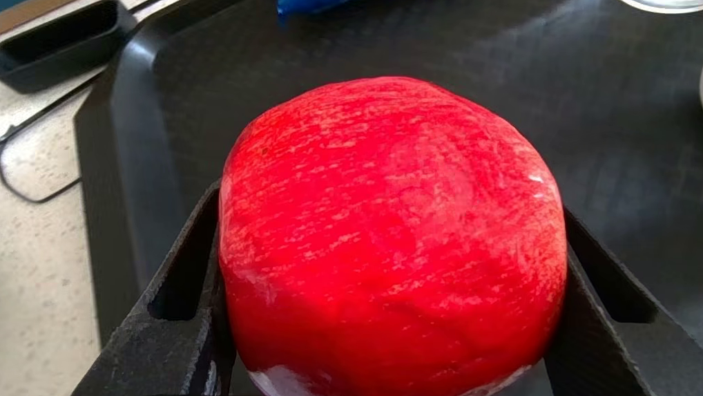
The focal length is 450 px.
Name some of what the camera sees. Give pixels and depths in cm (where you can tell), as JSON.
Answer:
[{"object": "red fruit", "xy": [389, 249]}, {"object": "black tray", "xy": [179, 90], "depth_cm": 28.1}]

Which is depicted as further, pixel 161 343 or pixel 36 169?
pixel 36 169

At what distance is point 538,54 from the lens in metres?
0.238

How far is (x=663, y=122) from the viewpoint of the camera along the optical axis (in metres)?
0.211

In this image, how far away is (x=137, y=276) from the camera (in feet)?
0.700

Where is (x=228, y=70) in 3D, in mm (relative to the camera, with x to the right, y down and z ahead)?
(-77, -80, 278)

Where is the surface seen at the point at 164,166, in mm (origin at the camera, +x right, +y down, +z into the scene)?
(-108, -19, 258)

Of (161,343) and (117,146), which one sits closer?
(161,343)

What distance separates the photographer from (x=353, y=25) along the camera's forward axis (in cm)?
27.0

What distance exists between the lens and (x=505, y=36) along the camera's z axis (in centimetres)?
24.6

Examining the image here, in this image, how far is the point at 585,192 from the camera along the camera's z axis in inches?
8.12

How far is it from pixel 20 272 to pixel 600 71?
1.166 ft

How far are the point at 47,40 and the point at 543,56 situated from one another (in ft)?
1.073

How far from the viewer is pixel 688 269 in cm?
18.5

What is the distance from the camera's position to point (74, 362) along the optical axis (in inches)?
9.88

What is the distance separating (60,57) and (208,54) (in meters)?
0.104

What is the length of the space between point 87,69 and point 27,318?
6.67 inches
